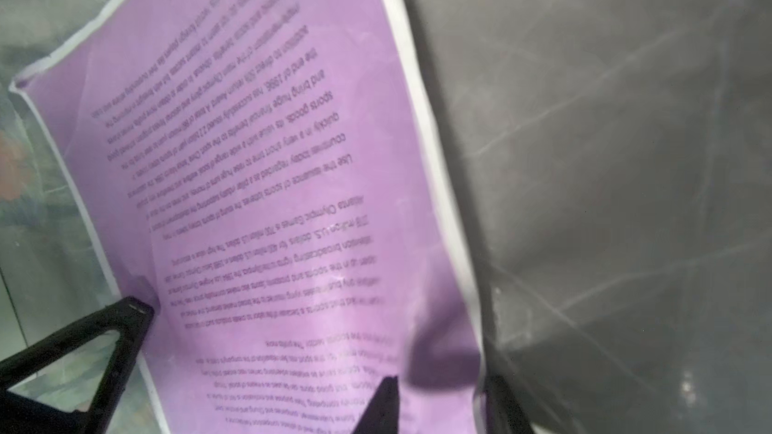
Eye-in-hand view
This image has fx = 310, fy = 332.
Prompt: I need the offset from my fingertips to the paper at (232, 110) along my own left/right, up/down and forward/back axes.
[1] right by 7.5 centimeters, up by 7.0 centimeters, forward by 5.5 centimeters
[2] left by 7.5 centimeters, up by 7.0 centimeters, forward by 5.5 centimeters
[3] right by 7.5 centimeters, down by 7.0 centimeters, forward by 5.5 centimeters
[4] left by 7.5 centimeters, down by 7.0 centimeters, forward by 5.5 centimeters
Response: [2]

